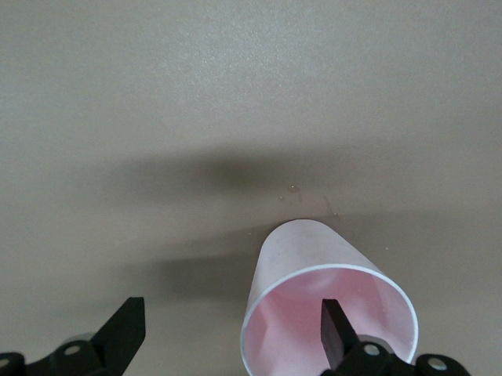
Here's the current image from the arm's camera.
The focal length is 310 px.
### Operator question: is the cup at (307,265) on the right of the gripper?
yes

